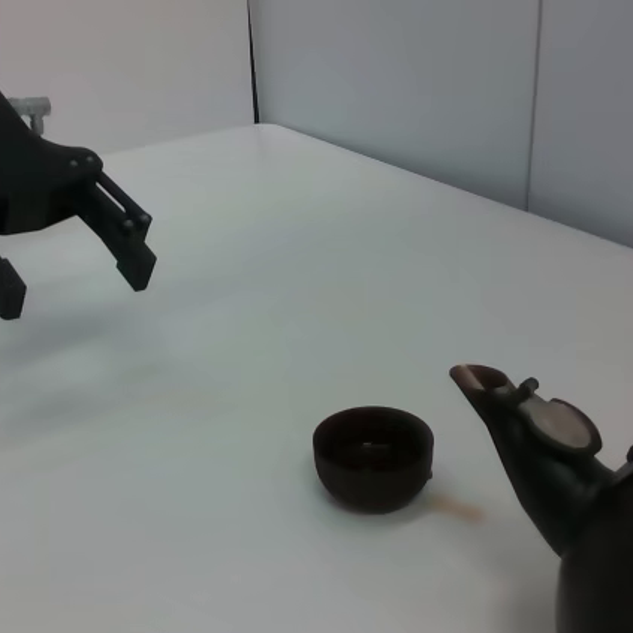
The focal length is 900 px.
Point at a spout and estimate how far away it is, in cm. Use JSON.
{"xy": [548, 442], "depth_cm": 24.3}
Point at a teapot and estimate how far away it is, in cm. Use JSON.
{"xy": [632, 531], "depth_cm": 22.6}
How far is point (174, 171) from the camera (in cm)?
84.9
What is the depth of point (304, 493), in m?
0.395
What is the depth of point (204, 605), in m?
0.337
